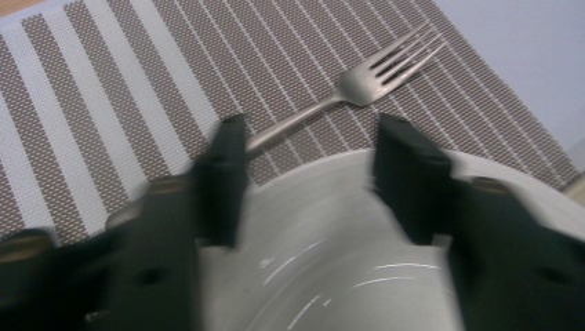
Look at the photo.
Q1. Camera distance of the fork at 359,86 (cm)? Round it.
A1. Depth: 16 centimeters.

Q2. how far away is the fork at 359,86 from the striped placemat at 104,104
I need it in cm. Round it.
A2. About 13 centimeters apart.

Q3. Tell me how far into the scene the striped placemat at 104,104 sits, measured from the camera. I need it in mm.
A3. The depth is 153 millimeters.

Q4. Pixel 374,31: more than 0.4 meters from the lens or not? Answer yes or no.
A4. No.

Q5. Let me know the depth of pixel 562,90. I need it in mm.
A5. Roughly 175 millimeters.

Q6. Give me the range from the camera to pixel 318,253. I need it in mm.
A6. 120 millimeters, roughly.

